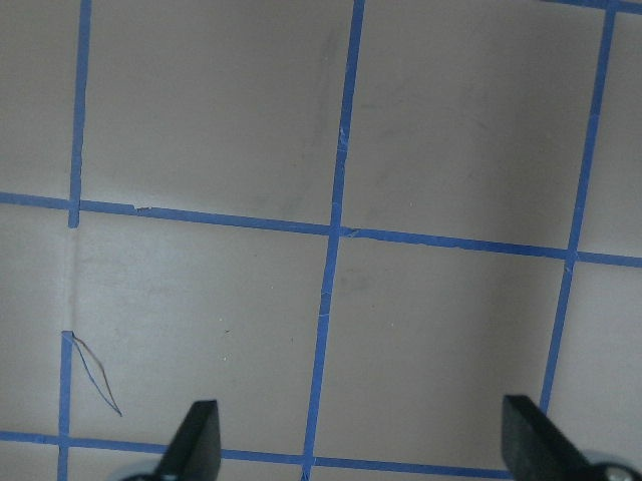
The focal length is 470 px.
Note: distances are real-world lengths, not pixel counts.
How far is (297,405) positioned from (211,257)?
0.174m

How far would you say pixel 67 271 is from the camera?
1.465ft

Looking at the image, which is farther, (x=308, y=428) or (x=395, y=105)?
(x=308, y=428)

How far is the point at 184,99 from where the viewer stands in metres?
0.430

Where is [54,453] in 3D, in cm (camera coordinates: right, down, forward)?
(-27.2, 21.6, 47.0)

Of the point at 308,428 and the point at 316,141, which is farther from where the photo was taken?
the point at 308,428

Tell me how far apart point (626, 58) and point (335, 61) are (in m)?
0.278

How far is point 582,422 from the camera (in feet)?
1.606

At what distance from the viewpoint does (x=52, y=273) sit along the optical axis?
17.56 inches

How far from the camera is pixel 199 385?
1.531ft

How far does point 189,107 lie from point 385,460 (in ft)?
1.324

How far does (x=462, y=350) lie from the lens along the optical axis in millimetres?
474

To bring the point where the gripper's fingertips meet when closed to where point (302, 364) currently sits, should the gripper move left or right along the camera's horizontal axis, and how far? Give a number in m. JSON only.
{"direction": "left", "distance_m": 0.032}

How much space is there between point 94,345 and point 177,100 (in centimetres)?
25.0

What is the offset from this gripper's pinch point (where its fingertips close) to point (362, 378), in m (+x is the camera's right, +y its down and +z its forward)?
(0.028, 0.082, 0.313)

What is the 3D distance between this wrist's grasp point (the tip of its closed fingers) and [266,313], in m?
0.308

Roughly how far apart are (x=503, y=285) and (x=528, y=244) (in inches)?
1.87

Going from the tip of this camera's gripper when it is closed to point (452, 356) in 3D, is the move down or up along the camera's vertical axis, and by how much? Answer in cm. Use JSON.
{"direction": "down", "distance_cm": 6.0}

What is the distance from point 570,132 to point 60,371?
1.802 feet

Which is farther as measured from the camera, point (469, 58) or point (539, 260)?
point (539, 260)

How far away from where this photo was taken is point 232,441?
476 mm

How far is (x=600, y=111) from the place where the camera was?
44.8cm

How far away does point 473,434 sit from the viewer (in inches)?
19.14

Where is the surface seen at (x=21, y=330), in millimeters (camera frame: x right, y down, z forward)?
(-293, 87, 452)

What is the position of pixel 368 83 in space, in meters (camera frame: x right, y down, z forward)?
(0.042, -0.147, 0.435)
